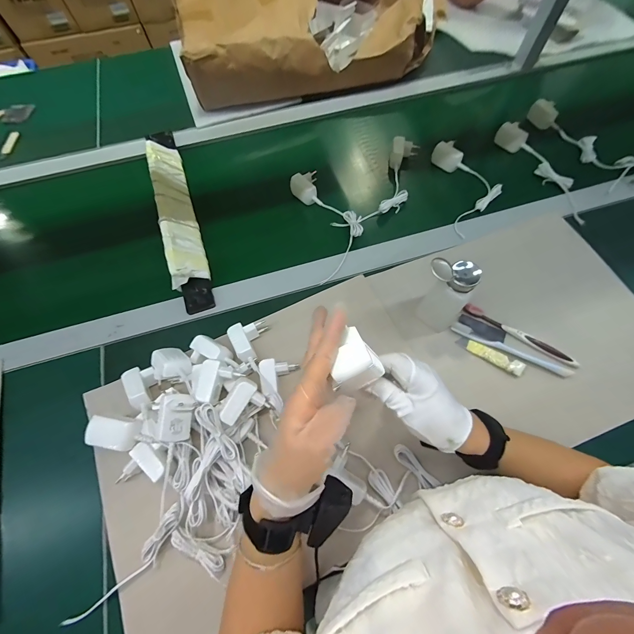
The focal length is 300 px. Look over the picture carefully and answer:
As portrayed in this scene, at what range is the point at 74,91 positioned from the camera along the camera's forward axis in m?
0.827

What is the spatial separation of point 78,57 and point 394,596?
255.1cm

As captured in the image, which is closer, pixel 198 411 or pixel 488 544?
pixel 488 544

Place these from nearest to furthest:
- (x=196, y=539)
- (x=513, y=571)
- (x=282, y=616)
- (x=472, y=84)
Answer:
1. (x=513, y=571)
2. (x=282, y=616)
3. (x=196, y=539)
4. (x=472, y=84)

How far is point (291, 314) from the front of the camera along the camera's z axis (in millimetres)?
527

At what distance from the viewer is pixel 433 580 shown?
0.707ft

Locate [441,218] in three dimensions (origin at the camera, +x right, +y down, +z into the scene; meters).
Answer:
(0.248, -0.195, 0.600)

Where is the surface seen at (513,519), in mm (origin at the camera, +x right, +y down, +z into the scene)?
(159, 164, 245)

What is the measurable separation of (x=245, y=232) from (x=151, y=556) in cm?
56.7

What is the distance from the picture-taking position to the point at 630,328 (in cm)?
50.1

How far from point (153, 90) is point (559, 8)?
102.7 cm

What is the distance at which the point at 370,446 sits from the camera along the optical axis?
444mm

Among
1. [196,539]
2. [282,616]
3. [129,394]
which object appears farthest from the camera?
[129,394]

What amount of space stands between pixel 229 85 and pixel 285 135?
0.163 m

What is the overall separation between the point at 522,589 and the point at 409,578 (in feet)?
0.242

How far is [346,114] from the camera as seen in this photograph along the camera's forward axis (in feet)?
2.368

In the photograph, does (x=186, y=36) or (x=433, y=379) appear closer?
(x=433, y=379)

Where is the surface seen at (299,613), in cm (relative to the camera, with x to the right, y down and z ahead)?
(-1.7, 29.4, 30.0)

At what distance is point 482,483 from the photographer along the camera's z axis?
0.296 metres

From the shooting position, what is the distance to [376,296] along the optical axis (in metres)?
0.516

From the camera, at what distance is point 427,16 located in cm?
76.4

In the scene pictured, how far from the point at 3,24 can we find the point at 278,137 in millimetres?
1962

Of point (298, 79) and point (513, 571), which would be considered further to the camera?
point (298, 79)
